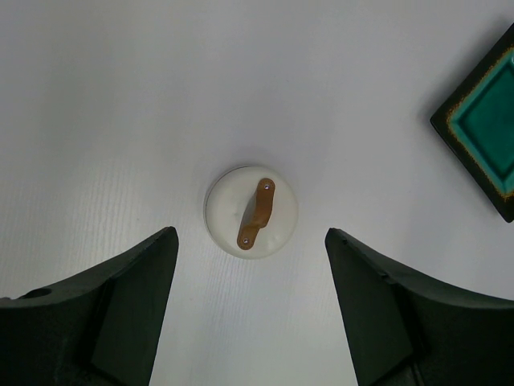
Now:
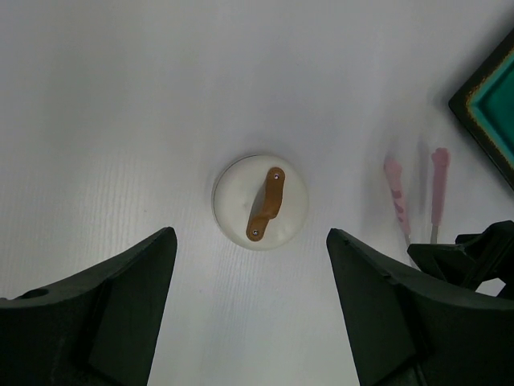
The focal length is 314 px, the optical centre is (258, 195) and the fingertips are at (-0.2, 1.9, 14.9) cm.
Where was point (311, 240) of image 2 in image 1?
[300, 249]
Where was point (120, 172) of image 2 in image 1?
[114, 179]
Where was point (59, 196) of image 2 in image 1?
[53, 202]
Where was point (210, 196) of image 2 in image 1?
[202, 205]
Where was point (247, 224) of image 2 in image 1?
[238, 233]
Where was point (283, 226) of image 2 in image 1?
[272, 235]
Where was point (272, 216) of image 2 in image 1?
[262, 226]
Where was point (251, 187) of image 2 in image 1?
[242, 197]
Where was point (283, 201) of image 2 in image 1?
[273, 211]
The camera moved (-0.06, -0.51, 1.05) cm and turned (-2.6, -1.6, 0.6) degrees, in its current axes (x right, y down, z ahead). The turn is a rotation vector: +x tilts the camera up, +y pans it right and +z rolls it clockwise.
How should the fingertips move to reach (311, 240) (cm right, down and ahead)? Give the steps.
Same point in image 1: (300, 249)
Lens distortion: small
With the camera's turn undone = (300, 249) rotated by (2.6, 1.6, -0.6) degrees = (309, 234)
Parallax in y = 234 − 240 = -6 px, too small to triangulate
Estimated depth ≈ 37.9 cm
Right of the camera = (x − centre x) × depth / focal length = (311 − 258) × 37.9 / 314 = 6.4 cm
Down from the camera = (y − centre y) × depth / focal length = (240 − 195) × 37.9 / 314 = 5.4 cm
Offset = (right, down, depth) − fingertips = (6.4, 5.4, 37.9) − (-0.2, 1.9, 14.9) = (6.6, 3.5, 23.0) cm
Between the fingers? no
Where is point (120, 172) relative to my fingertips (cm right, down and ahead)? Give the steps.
Same point in image 1: (114, 179)
Lens distortion: small
With the camera's turn undone = (114, 179) rotated by (2.6, 1.6, -0.6) degrees = (124, 166)
Parallax in y = 166 − 172 = -6 px, too small to triangulate
Estimated depth ≈ 32.3 cm
Right of the camera = (x − centre x) × depth / focal length = (120 − 258) × 32.3 / 314 = -14.2 cm
Down from the camera = (y − centre y) × depth / focal length = (172 − 195) × 32.3 / 314 = -2.4 cm
Offset = (right, down, depth) − fingertips = (-14.2, -2.4, 32.3) − (-0.2, 1.9, 14.9) = (-14.0, -4.3, 17.4) cm
Between the fingers? no
